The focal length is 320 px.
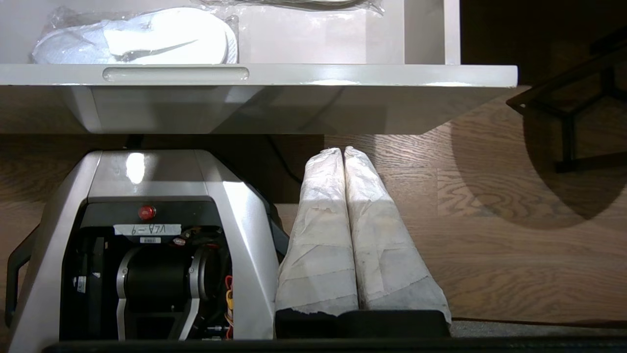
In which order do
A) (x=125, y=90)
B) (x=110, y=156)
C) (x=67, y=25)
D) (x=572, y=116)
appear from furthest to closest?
(x=572, y=116)
(x=110, y=156)
(x=67, y=25)
(x=125, y=90)

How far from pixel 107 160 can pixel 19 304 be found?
31.7cm

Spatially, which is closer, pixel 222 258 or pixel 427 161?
pixel 222 258

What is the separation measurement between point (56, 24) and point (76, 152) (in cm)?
50.7

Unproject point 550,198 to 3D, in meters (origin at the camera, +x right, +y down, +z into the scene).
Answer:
(0.622, 0.056, 0.830)

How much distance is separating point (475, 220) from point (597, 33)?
0.60 meters

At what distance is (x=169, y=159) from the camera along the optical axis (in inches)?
23.58

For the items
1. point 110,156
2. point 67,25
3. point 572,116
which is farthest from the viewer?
point 572,116

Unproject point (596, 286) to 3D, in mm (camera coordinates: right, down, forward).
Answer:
(737, 286, 823)

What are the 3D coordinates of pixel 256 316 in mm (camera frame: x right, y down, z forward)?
(-107, 254, 578)

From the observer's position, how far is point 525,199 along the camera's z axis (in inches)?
32.62

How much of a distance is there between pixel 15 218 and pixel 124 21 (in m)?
0.75

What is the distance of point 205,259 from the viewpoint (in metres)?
0.65

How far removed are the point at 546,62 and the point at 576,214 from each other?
1.363ft

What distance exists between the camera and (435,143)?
0.84m

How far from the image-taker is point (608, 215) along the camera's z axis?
83.0 cm

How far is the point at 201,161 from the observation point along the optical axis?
0.60m

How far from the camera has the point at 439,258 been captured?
822 mm

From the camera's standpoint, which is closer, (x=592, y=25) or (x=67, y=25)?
(x=67, y=25)

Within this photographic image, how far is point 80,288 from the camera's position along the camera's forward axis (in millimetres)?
618

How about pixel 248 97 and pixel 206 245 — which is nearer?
pixel 248 97

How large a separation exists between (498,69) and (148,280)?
2.211 feet

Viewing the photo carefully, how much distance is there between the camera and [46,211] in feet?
2.00
